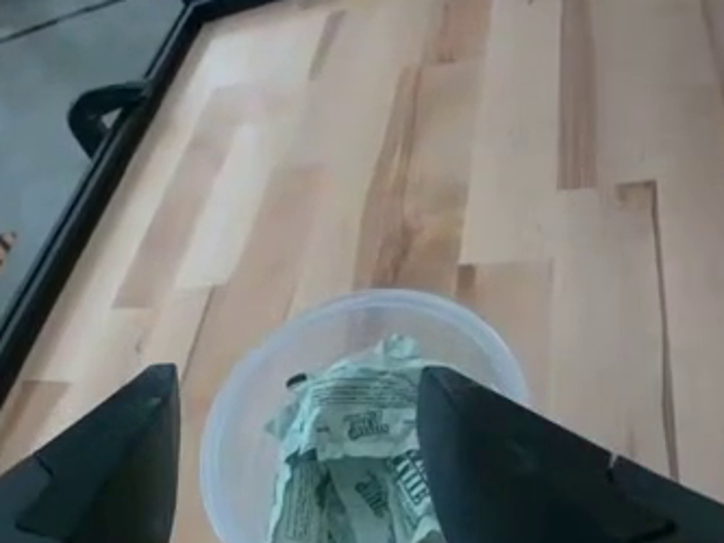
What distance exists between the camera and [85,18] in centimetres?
307.4

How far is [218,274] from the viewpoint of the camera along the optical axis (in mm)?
416

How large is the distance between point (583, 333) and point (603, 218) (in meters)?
0.07

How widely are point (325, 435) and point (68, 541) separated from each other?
0.18 meters

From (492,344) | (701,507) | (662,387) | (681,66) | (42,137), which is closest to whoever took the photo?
(701,507)

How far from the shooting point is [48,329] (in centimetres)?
43.8

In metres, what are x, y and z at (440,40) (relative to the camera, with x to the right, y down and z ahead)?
(0.051, -0.156, 0.491)

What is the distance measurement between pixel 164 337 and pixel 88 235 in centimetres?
13.9

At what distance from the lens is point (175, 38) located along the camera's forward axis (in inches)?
24.01

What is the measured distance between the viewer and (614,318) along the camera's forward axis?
315 mm

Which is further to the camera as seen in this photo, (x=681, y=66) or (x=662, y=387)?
(x=681, y=66)

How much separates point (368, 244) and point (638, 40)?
0.19 meters

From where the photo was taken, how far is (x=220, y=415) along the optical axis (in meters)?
0.24

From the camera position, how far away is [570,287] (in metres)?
0.33

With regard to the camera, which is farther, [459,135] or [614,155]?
[459,135]

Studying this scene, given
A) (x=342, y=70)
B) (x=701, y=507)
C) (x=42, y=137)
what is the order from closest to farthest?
(x=701, y=507) < (x=342, y=70) < (x=42, y=137)

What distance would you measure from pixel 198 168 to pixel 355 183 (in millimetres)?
132

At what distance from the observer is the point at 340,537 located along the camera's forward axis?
0.723ft

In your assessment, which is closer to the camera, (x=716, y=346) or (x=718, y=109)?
(x=716, y=346)

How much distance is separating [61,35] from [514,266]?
326.1cm

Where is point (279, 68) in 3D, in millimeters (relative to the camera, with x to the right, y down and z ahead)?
(-65, -158, 544)

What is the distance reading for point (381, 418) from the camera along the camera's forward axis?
0.23 meters

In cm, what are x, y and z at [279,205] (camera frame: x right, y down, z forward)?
(-5.2, -4.1, 43.9)
